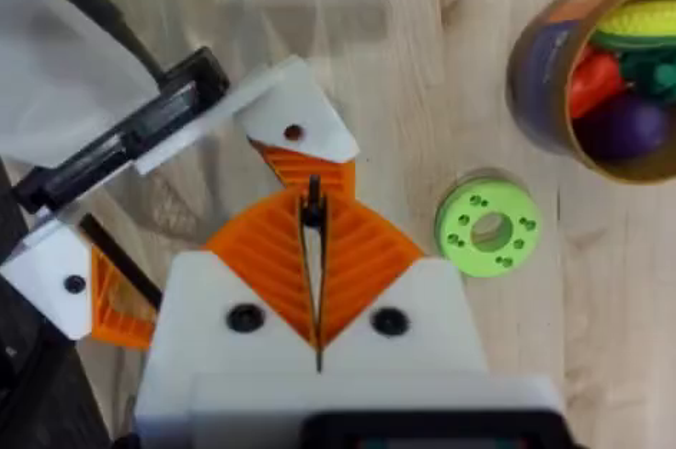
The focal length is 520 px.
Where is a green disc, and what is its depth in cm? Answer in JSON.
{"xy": [487, 222], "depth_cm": 46.5}
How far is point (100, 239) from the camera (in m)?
0.263
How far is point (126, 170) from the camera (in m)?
0.421
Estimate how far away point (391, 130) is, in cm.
43.4
